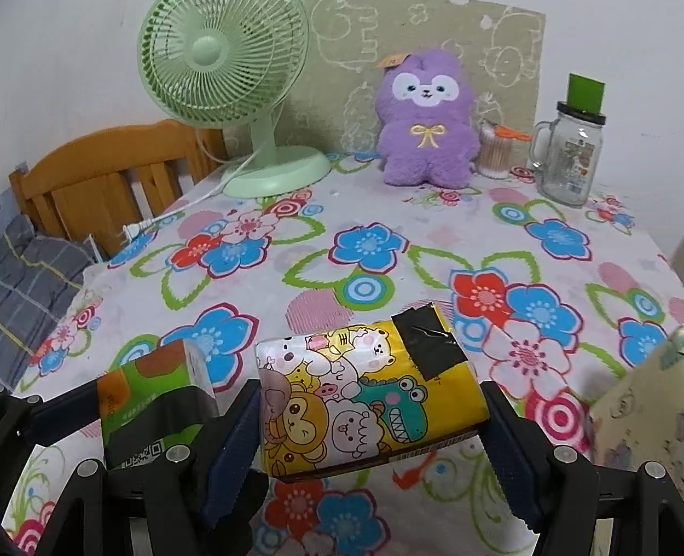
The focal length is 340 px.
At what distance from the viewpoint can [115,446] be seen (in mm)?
100

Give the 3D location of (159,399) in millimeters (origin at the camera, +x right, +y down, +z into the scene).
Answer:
(-74, 46, 114)

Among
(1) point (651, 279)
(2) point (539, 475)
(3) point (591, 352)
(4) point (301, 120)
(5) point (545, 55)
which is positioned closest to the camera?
(2) point (539, 475)

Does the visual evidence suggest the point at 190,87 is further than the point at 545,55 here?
No

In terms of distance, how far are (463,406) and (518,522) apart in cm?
11.0

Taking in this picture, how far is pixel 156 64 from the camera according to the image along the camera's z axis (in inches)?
12.14

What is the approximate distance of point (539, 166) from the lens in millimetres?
417

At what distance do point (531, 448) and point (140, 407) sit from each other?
139mm

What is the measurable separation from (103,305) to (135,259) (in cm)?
7.9

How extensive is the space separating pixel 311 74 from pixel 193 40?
0.854 feet

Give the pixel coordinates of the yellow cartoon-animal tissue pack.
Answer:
(369,400)

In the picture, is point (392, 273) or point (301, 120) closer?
point (392, 273)

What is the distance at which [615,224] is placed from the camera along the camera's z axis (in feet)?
1.162

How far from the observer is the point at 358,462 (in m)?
0.092

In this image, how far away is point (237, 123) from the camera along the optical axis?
15.05 inches

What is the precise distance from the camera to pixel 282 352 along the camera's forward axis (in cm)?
12.0

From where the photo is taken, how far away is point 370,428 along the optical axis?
9.6cm

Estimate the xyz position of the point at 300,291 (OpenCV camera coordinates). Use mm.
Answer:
(-36, 12, 288)
